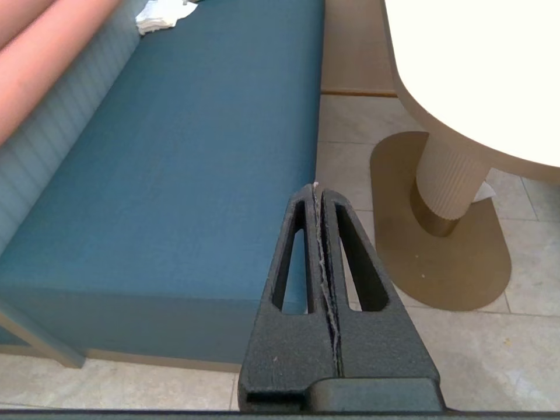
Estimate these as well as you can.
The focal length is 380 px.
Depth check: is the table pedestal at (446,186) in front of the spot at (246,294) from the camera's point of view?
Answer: No.
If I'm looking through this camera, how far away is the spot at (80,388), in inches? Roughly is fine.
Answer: 36 in.
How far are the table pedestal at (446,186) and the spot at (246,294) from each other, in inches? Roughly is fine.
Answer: 27 in.
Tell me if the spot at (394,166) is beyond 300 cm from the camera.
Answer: No.
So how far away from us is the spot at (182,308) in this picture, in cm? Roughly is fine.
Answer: 58 cm.
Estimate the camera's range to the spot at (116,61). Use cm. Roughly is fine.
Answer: 93 cm.
